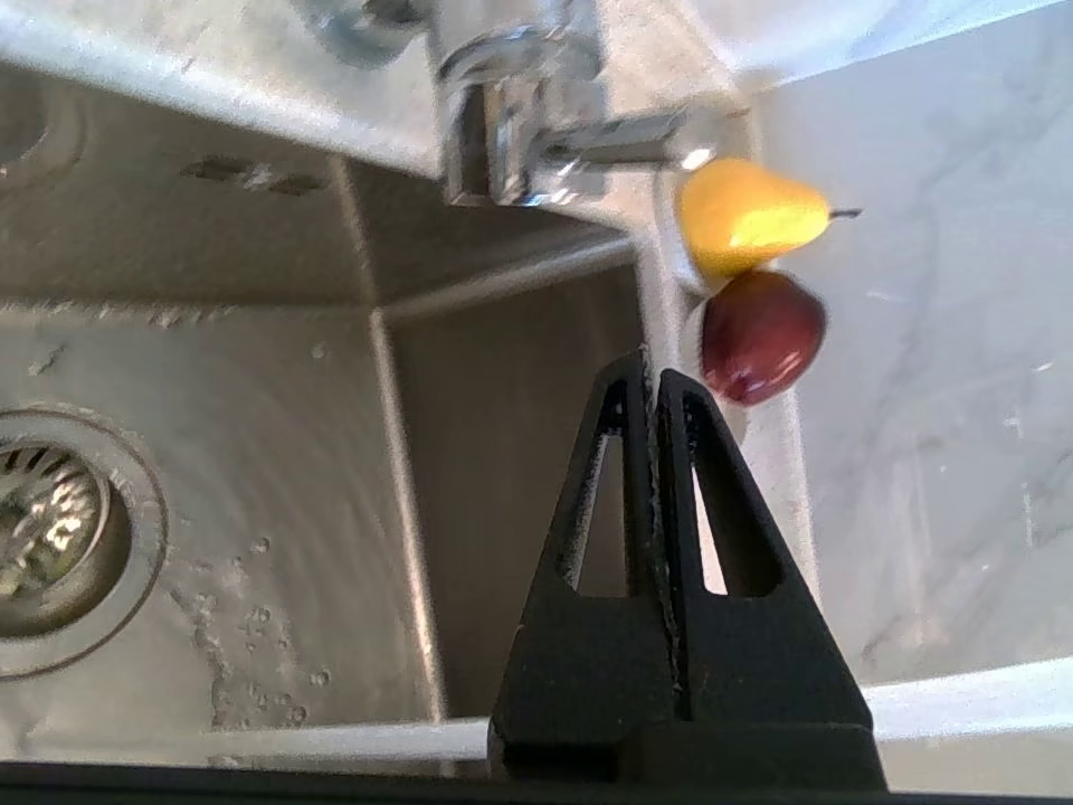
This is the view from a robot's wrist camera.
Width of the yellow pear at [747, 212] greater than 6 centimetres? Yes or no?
yes
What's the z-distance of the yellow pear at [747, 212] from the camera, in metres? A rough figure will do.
around 0.48 metres
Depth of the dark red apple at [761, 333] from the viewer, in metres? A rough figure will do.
around 0.47 metres
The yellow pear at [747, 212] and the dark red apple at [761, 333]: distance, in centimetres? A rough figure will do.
around 8 centimetres
